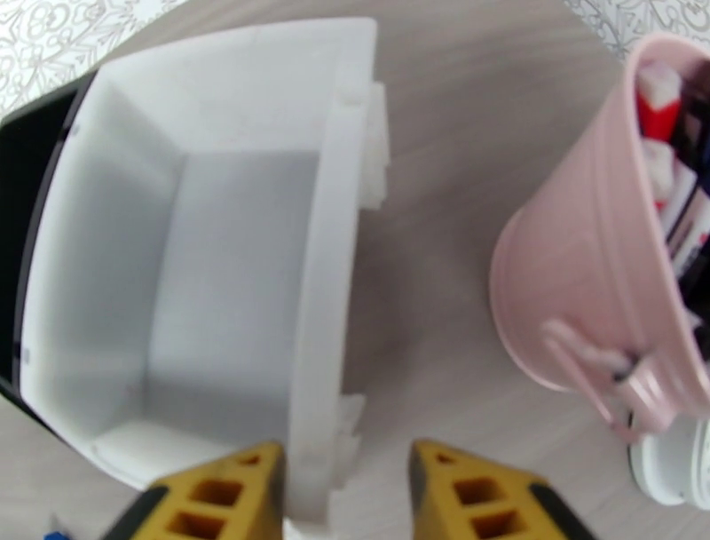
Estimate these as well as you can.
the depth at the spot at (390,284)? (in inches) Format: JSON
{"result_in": 6.2}
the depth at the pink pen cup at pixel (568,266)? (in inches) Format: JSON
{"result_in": 2.9}
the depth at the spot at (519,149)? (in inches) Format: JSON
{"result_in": 6.3}
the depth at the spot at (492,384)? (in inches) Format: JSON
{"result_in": 5.6}
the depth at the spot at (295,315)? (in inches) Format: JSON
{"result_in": 6.3}
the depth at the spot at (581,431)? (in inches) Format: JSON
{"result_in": 5.2}
